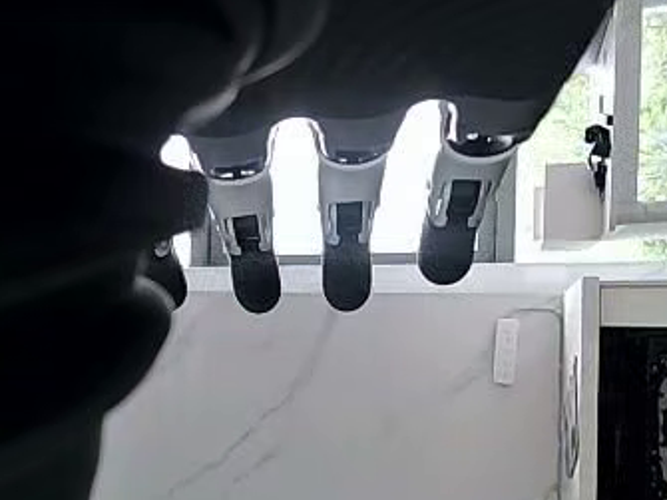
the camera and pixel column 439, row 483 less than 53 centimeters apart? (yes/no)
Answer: No.
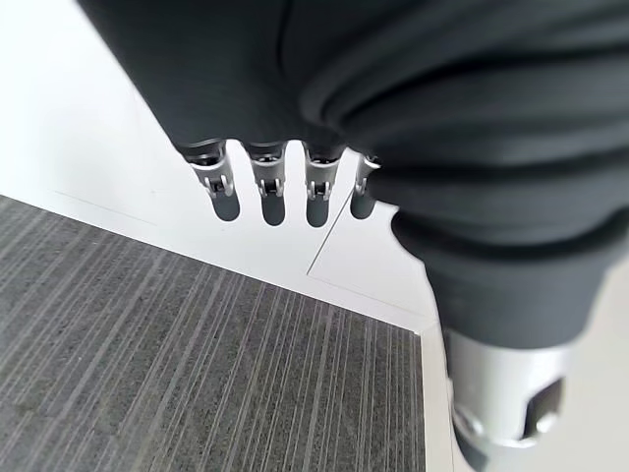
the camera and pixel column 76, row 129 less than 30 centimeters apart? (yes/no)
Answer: No.
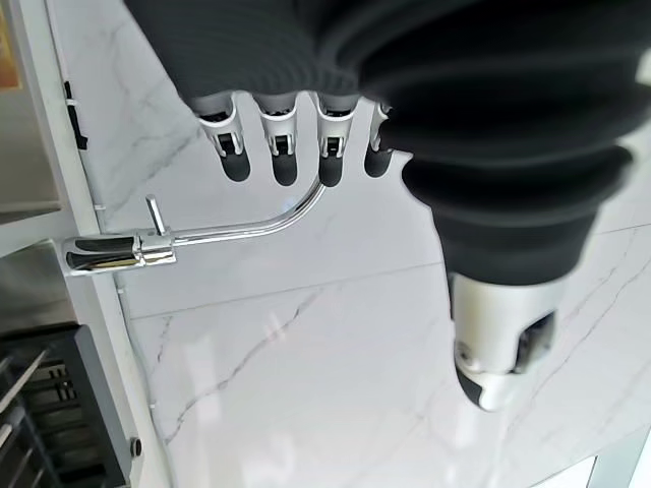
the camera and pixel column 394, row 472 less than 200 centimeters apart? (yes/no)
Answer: Yes.
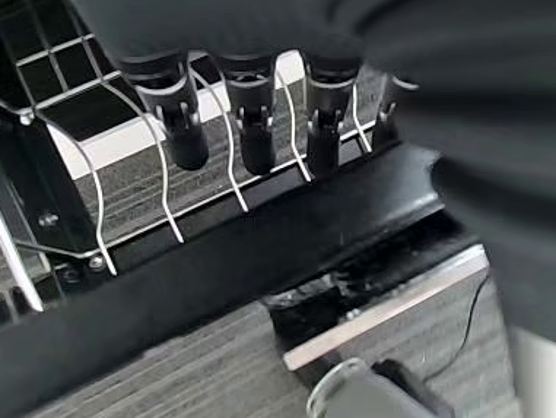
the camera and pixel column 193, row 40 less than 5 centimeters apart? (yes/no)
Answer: No.
